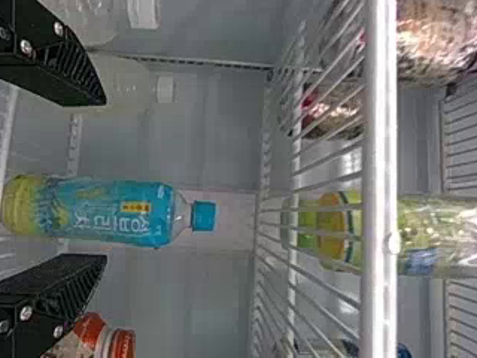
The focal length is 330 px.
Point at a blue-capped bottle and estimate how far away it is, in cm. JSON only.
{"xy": [109, 214], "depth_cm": 30.3}
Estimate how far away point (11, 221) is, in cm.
30.6
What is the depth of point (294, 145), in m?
0.322
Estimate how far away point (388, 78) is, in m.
0.156
